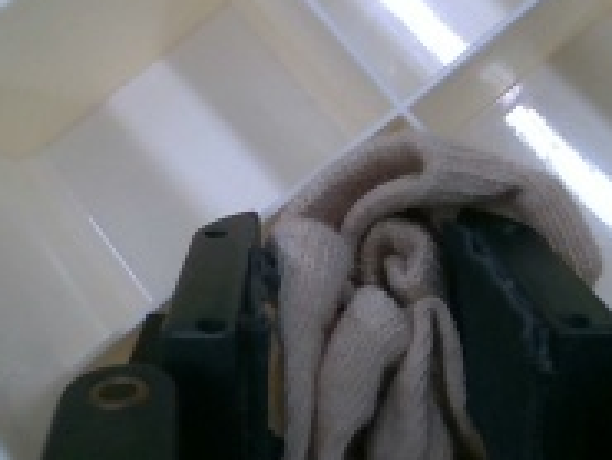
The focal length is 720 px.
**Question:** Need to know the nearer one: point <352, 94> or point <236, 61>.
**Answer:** point <352, 94>

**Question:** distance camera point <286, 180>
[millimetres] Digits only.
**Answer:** 158

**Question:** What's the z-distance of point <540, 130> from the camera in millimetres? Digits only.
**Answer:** 155

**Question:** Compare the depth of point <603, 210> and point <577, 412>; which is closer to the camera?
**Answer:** point <577, 412>

